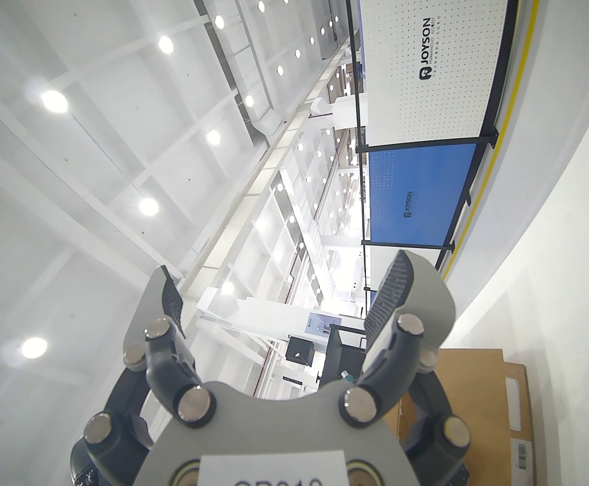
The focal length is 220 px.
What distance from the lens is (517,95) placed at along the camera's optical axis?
1460 mm

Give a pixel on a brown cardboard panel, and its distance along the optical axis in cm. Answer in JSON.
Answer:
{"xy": [479, 392], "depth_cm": 30.8}

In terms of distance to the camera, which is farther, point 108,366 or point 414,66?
point 108,366

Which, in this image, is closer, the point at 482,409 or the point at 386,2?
the point at 482,409

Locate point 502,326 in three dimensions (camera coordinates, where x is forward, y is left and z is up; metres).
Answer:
(0.409, -0.414, -0.168)

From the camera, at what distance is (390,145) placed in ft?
7.421

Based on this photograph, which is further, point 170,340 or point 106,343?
point 106,343

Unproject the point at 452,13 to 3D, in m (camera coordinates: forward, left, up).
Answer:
(1.385, -1.157, 1.612)

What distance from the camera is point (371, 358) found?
0.074m

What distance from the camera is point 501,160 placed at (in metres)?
1.753

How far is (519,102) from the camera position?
144.4 centimetres

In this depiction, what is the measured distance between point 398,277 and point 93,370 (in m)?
4.966

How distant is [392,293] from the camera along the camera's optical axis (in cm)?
8.8

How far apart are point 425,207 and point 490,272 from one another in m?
1.070

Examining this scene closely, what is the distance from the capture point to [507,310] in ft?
1.294

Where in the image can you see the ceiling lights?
(55,101)

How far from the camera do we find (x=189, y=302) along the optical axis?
3.913 metres

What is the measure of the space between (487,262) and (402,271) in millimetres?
2484

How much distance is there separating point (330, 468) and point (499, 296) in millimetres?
580
